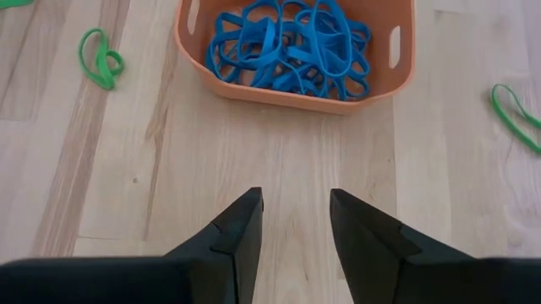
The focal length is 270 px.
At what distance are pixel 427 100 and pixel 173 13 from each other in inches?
9.16

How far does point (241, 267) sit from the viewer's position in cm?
6.4

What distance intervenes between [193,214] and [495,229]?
0.240 meters

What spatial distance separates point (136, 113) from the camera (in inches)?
8.24

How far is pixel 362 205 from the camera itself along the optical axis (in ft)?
0.291

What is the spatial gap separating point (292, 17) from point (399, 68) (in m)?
0.104

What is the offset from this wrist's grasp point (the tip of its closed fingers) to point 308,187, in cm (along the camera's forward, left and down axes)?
(10.2, -1.8, 0.8)

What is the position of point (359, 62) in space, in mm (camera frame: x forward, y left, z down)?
(212, -68, -70)

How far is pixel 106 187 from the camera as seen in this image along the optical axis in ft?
0.640

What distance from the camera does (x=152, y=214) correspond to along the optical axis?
0.638 feet

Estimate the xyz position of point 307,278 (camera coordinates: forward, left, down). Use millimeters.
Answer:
(196, -26, 90)

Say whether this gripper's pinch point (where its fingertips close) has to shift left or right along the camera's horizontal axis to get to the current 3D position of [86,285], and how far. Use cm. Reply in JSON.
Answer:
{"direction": "left", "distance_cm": 3.5}

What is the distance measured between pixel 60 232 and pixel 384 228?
0.689 ft

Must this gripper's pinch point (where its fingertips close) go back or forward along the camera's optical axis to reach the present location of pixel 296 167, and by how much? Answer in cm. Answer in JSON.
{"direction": "forward", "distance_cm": 10.5}

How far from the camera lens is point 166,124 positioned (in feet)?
0.689

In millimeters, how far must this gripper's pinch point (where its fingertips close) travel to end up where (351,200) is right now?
23

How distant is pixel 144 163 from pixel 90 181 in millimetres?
38

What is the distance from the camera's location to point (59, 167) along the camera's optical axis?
19.4 cm

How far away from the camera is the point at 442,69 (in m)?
0.250

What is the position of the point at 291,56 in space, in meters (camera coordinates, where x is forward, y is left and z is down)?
(0.200, -0.014, -0.071)

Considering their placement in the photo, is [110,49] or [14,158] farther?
[110,49]

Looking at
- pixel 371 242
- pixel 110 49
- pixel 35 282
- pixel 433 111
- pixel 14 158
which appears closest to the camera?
pixel 35 282

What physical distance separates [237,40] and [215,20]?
0.94 inches

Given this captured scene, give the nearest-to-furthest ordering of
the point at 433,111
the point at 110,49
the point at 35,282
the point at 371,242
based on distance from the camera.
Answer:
the point at 35,282 → the point at 371,242 → the point at 110,49 → the point at 433,111

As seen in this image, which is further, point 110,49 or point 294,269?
point 110,49

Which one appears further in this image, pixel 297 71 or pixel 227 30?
pixel 227 30

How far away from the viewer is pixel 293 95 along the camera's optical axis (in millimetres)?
181
